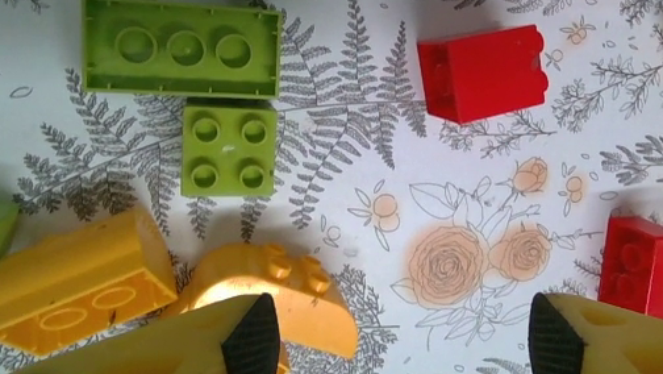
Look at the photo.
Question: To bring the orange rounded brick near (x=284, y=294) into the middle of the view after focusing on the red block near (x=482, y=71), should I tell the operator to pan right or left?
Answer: left

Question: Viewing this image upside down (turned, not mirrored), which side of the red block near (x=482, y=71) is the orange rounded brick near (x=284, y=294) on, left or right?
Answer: right

